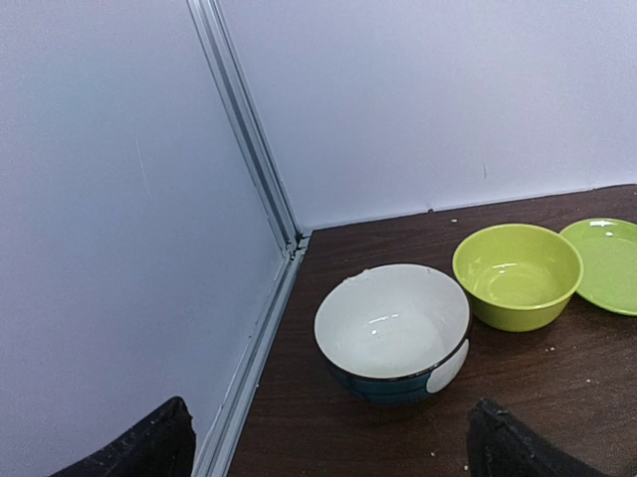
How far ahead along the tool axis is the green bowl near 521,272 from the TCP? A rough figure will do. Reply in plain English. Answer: Counting only the direction the gripper points, the green bowl near 521,272 is ahead of the jaw tips by 19 cm.
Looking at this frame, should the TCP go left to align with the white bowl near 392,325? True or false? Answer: False
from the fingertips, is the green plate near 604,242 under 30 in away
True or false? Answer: True
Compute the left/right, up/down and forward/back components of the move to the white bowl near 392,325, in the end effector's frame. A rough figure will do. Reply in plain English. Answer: The fingertips will meet the white bowl near 392,325 after a gripper-frame move of 5 cm to the right, 8 cm down and 16 cm forward.
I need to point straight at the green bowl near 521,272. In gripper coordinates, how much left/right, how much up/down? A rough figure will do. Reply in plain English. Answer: Aligning the claw with the green bowl near 521,272 in the gripper frame takes 18 cm to the right and 5 cm down.
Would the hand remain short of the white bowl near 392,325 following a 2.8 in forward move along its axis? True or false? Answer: True
